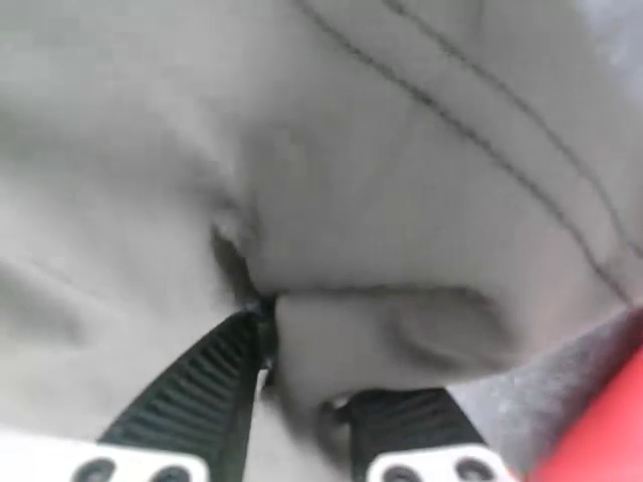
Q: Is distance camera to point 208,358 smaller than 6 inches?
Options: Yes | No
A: Yes
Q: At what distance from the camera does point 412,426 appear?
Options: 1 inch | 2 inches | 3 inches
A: 3 inches
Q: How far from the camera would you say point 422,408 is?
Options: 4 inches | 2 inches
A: 4 inches
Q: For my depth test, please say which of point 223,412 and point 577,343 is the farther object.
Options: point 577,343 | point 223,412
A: point 577,343
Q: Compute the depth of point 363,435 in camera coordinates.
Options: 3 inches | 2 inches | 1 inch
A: 3 inches
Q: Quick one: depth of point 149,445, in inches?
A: 3 inches
